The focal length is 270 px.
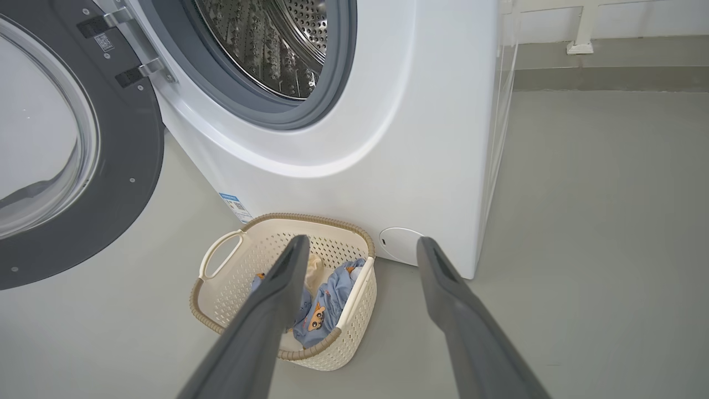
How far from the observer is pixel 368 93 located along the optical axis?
0.315 meters

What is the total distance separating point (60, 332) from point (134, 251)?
243 mm

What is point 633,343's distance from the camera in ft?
1.145

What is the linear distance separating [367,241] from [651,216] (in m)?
0.507

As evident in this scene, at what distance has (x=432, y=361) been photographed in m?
0.399

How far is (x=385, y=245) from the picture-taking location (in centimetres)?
49.0

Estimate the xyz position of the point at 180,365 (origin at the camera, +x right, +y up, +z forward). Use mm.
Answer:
(-314, -300, 488)

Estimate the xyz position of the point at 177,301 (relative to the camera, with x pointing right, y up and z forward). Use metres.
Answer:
(-0.391, -0.226, 0.603)

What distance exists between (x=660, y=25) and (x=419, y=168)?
107.9cm

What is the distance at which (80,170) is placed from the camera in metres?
0.400

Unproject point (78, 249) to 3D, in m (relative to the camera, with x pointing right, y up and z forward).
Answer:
(-0.455, -0.083, 0.438)

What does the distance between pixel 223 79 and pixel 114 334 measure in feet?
1.943

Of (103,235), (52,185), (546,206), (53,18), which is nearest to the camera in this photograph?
(53,18)

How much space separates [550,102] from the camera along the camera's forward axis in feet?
2.655

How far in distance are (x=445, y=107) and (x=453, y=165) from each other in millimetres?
70

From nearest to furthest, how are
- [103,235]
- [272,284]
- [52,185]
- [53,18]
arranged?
1. [272,284]
2. [53,18]
3. [52,185]
4. [103,235]

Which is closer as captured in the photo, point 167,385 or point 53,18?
point 53,18

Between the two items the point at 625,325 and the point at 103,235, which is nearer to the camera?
the point at 625,325

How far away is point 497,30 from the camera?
21.6 centimetres

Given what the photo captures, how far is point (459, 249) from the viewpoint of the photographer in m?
0.409

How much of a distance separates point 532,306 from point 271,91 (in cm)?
54.8

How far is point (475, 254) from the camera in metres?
0.404
